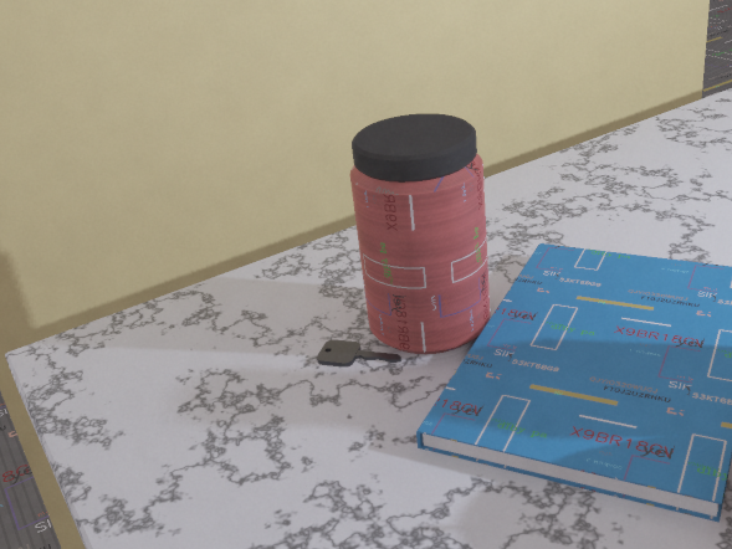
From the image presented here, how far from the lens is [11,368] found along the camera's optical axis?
0.544 meters

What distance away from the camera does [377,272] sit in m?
0.485

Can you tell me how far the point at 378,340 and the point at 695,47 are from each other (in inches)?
27.10

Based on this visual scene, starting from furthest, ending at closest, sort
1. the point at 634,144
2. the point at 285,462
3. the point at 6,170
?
1. the point at 634,144
2. the point at 6,170
3. the point at 285,462

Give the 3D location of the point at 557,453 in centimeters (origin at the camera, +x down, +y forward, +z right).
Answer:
(8.4, 40.3, 9.0)

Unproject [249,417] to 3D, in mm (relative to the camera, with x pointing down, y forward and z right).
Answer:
(79, 471, -64)

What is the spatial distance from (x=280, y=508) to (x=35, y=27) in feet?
1.371

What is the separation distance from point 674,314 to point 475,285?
11.6 centimetres

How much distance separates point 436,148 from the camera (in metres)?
0.448

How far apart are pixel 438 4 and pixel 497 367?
0.451 meters

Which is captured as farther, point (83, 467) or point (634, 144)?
point (634, 144)

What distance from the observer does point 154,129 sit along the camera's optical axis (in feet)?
2.307

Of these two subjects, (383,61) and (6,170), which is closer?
(6,170)

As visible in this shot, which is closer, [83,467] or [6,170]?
[83,467]

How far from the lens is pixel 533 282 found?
21.31 inches

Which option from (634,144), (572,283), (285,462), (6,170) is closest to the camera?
(285,462)

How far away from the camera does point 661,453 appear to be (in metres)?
0.396

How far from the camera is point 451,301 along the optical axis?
1.585ft

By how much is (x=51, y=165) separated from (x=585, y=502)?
1.587ft

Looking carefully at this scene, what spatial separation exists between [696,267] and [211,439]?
1.025ft

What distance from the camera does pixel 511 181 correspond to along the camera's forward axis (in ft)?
2.322

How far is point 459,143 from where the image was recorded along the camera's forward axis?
45.1cm

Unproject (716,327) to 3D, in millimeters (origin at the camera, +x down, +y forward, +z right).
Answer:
(29, 478, 195)
